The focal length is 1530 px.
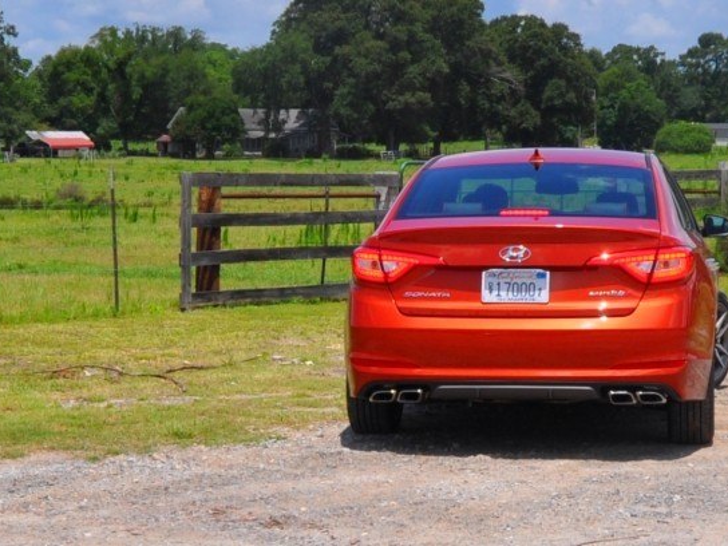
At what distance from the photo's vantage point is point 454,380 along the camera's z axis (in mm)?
7554

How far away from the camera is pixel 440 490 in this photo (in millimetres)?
6789

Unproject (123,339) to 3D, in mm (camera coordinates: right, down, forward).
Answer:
(-2129, 587, 13590)

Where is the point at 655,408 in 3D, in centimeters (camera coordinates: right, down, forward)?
(177, 83, 928)

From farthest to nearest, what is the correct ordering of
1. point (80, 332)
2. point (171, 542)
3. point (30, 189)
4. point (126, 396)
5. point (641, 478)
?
point (30, 189), point (80, 332), point (126, 396), point (641, 478), point (171, 542)

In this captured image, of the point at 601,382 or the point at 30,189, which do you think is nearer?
the point at 601,382

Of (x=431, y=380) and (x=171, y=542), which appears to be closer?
(x=171, y=542)

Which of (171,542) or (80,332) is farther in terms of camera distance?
(80,332)

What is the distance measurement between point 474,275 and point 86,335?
7.06m

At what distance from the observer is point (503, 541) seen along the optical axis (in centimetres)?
581

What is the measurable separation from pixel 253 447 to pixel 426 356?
1.08m

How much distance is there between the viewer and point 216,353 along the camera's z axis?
1252 cm

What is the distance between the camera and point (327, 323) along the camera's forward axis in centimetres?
1498

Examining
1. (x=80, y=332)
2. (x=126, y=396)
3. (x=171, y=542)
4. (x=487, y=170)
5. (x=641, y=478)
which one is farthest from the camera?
(x=80, y=332)

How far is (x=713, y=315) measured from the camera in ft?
26.7

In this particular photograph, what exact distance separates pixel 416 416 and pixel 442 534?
10.6 ft

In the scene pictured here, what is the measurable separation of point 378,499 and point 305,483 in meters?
0.49

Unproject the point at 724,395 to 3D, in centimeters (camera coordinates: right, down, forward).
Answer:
(234, 79, 989)

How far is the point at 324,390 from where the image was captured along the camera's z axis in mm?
10301

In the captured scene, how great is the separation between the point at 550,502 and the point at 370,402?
1.86 meters

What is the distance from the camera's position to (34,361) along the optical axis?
12.0 metres

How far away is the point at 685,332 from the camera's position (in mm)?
7493

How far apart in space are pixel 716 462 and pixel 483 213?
1700 mm
